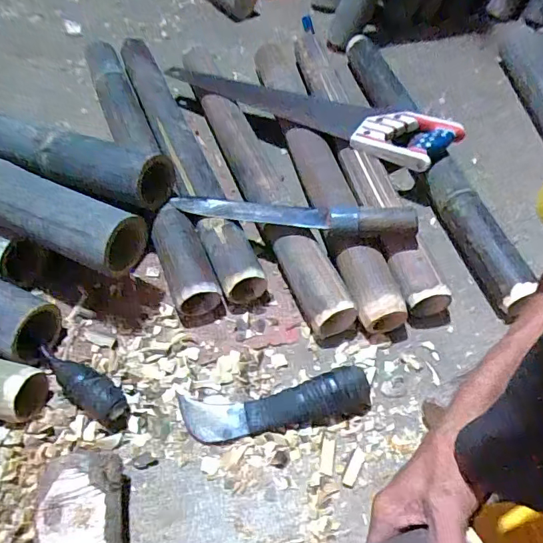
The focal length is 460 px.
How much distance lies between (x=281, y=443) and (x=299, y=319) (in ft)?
0.51

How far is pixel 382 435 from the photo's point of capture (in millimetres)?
505

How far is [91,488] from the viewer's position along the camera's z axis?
41.2 cm

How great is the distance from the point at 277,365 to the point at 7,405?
0.28 meters

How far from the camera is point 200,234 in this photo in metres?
0.61

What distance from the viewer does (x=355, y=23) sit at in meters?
0.96

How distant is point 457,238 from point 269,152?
0.32 m

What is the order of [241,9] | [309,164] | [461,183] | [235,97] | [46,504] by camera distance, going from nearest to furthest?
[46,504] → [461,183] → [309,164] → [235,97] → [241,9]

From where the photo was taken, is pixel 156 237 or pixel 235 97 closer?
pixel 156 237

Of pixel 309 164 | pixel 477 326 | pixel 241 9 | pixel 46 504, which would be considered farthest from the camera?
pixel 241 9

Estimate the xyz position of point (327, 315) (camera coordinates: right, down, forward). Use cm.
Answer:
(6.6, 5.1, 53.7)

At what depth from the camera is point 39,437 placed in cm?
47.4

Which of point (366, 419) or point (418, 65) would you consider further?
point (418, 65)

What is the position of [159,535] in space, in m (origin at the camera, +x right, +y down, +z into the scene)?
(-0.107, 0.254, 0.444)

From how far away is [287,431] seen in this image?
49.9cm

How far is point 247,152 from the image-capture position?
0.70 meters

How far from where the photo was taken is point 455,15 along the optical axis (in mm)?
984

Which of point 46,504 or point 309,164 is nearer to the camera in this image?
point 46,504

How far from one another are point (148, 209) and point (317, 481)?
15.18 inches

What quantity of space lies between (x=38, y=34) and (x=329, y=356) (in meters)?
1.05

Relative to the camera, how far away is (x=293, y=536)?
1.461 feet

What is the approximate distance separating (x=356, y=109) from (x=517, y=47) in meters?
0.43

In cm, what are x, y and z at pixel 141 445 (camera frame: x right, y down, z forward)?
(-13.9, 18.5, 49.0)
